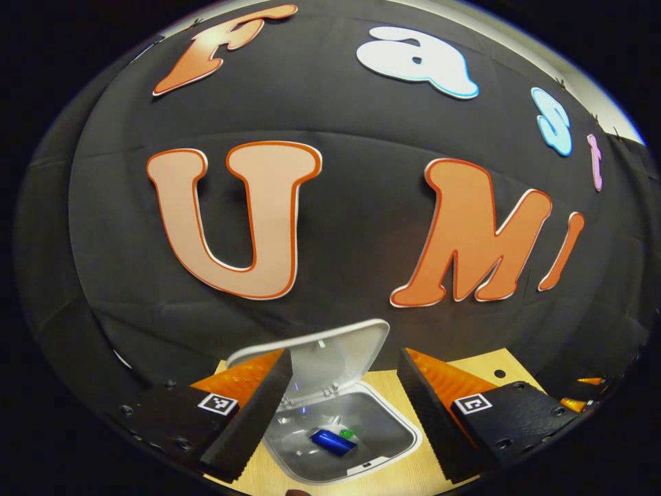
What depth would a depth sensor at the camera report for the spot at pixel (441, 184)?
11.5 inches.
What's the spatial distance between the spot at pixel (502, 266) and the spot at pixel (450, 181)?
10.3 inches.
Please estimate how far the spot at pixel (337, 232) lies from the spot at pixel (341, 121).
7.4 inches.
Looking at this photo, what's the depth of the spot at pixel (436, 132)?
10.5 inches.
